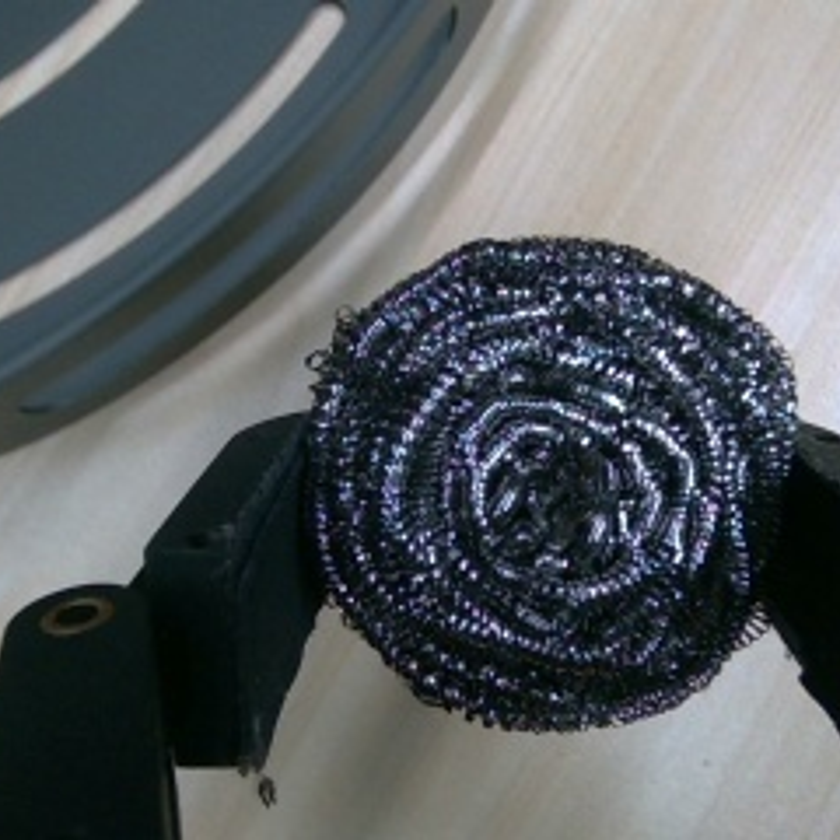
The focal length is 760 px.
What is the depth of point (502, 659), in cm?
7.3
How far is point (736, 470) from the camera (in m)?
0.074
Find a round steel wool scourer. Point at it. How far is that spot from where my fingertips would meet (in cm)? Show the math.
Where the fingertips would meet: at (530, 470), depth ~ 11.4 cm
Round steel wool scourer: at (554, 411), depth ~ 7.2 cm
Forward = object depth - fingertip depth = 7.2 - 11.4 = -4.2 cm
Right of the fingertips ~ -0.1 cm
Down from the fingertips ~ -0.8 cm
Distance = sqrt(forward**2 + right**2 + down**2) = sqrt((-4.2)**2 + (-0.1)**2 + (-0.8)**2) = 4.3 cm
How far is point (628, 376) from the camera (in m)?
0.073
